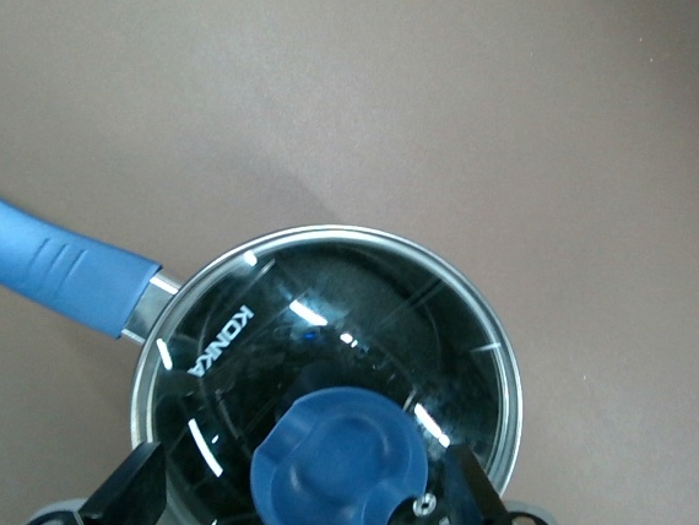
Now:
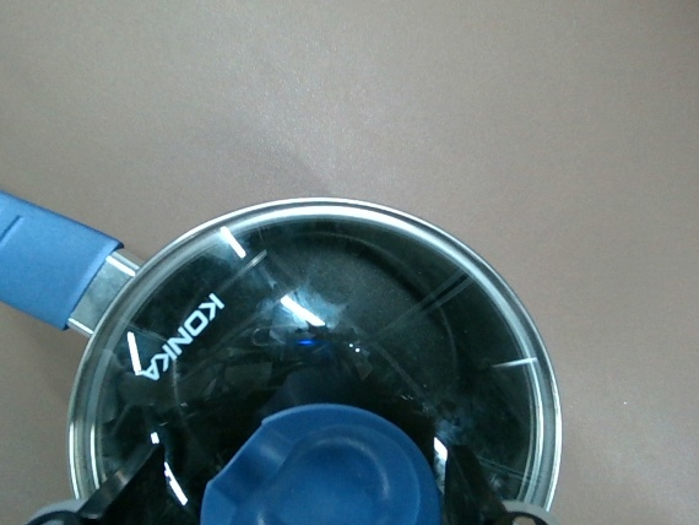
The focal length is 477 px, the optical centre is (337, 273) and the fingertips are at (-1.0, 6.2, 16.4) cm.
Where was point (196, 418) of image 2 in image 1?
[233, 403]
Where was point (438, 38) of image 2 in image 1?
[415, 72]
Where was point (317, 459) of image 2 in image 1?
[334, 429]
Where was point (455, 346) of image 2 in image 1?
[438, 336]
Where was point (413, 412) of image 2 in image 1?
[405, 391]
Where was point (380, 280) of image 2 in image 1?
[375, 285]
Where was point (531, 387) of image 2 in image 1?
[497, 367]
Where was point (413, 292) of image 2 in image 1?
[402, 291]
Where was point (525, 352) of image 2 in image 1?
[492, 340]
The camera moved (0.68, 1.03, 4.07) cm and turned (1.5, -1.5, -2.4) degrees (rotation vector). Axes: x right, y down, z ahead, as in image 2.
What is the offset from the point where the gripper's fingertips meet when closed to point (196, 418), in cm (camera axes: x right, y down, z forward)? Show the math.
Match in image 1: (233, 403)
Lens distortion: small
Corrected for the turn = (233, 403) rotated by (-1.5, 1.5, 2.4) degrees = (240, 412)
Disparity in x = 240 - 196 = 44 px
Pixels from centre = 240 - 337 = -97 px
Depth = (focal length * move right - pixels from centre * move ahead) / disparity = (477 * 0.68 - (-97) * 4.07) / 44 = (324.36 - (-394.79)) / 44 = 719.15 / 44 = 16.3 cm
Right of the camera = (x - centre x) * depth / focal length = (196 - 337) * 16.3 / 477 = -4.8 cm
Down from the camera = (y - centre y) * depth / focal length = (418 - 273) * 16.3 / 477 = 5.0 cm
Offset = (right, down, depth) - fingertips = (-4.8, 5.0, 16.3) - (-1.0, 6.2, 16.4) = (-3.8, -1.2, -0.1) cm
Is that point where the fingertips would close? maybe
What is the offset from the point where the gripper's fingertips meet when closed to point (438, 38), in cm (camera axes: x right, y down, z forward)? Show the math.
Match in image 1: (415, 72)
Lens distortion: small
Corrected for the turn = (415, 72) rotated by (-1.5, 1.5, 2.4) degrees = (435, 89)
Disparity in y = 89 - 38 = 51 px
Pixels from centre = 89 - 273 = -184 px
Depth = (focal length * move down - pixels from centre * move ahead) / disparity = (477 * 1.03 - (-184) * 4.07) / 51 = (491.31 - (-748.88)) / 51 = 1240.19 / 51 = 24.3 cm
Right of the camera = (x - centre x) * depth / focal length = (438 - 337) * 24.3 / 477 = 5.1 cm
Down from the camera = (y - centre y) * depth / focal length = (38 - 273) * 24.3 / 477 = -12.0 cm
Offset = (right, down, depth) - fingertips = (5.1, -12.0, 24.3) - (-1.0, 6.2, 16.4) = (6.1, -18.2, 7.9) cm
Is that point where the fingertips would close? no
